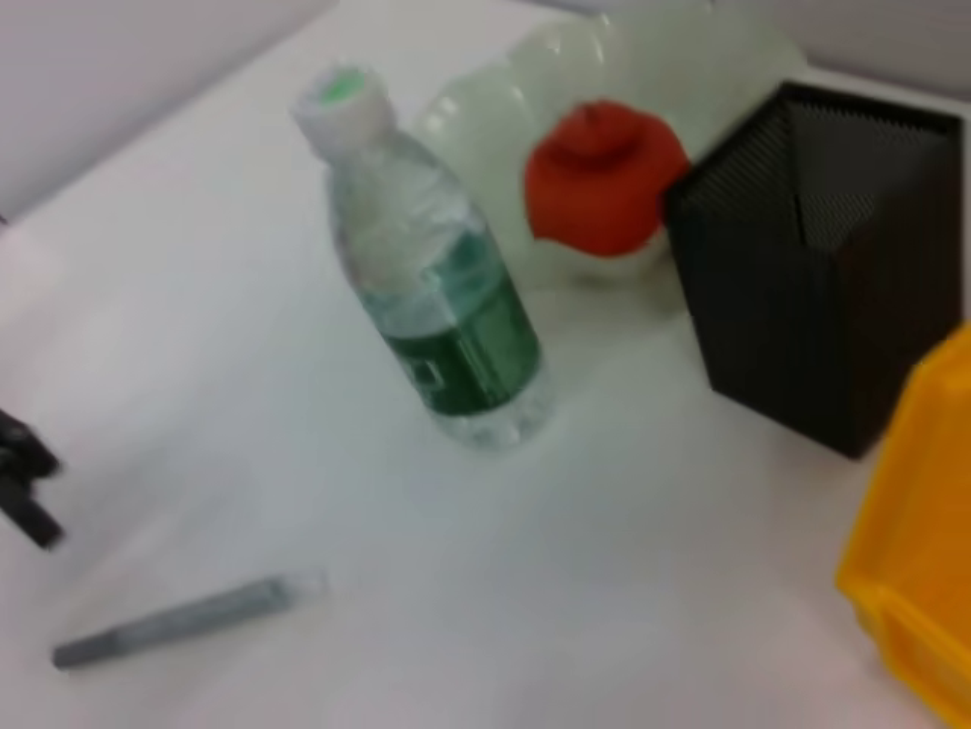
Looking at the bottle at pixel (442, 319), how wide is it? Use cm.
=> Around 5.8 cm, I'd say.
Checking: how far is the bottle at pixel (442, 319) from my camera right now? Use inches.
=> Roughly 13.9 in from the viewpoint.
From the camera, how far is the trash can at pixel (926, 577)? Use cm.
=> Roughly 25.1 cm.
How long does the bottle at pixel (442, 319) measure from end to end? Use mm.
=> around 174 mm
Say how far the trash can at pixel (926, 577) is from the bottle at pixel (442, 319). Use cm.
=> Estimated: 18.7 cm.
